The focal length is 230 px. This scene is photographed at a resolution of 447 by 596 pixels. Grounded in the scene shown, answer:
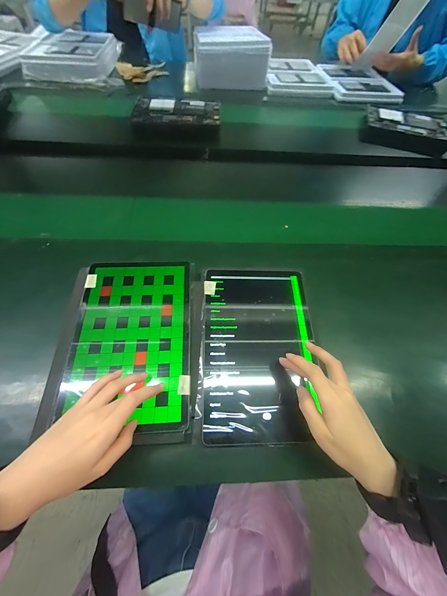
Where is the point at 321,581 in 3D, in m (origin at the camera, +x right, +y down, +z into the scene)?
(0.328, 0.951, 0.763)

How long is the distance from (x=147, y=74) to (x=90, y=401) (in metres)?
1.110

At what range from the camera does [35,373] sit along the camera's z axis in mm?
345

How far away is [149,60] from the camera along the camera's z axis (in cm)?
94.4

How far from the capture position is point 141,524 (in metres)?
0.403

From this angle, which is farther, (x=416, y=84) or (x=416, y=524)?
(x=416, y=84)

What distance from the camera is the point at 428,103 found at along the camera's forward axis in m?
0.943

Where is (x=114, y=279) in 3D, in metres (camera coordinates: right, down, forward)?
(-0.178, -0.031, 0.373)

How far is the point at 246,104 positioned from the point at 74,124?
1.986 ft

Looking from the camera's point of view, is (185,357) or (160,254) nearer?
(185,357)

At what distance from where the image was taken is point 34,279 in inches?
16.23

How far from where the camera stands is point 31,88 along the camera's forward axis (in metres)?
0.759

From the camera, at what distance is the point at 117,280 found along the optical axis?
37.1 cm

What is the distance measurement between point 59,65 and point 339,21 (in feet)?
3.679

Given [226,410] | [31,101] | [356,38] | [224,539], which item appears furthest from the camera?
[356,38]

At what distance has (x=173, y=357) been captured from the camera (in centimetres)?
32.3

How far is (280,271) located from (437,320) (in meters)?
0.322

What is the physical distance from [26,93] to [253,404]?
3.800ft

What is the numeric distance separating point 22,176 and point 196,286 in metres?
0.702

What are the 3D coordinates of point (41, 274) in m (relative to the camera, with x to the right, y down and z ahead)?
(-0.332, -0.043, 0.417)

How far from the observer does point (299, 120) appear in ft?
2.697

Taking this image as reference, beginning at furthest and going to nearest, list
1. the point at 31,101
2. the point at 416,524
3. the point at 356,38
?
the point at 356,38 > the point at 31,101 > the point at 416,524
